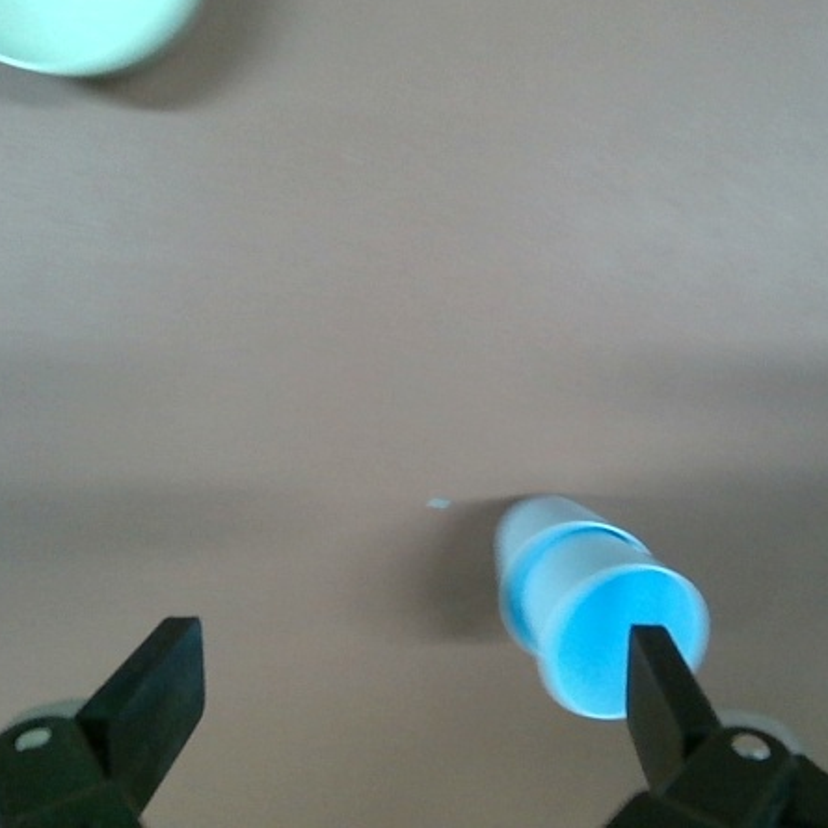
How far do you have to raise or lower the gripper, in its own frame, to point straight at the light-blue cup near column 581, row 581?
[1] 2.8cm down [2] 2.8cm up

1

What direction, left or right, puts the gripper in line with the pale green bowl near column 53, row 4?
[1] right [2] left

2

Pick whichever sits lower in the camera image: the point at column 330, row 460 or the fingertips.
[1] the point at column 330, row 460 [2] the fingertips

2

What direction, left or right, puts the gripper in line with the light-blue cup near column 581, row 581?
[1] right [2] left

1

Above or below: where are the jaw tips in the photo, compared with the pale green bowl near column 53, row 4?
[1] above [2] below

2

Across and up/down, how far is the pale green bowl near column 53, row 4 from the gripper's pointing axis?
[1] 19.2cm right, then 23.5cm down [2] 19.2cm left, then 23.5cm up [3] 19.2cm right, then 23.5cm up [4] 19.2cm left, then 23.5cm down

2

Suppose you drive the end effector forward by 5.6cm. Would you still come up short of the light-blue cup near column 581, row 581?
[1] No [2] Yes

2

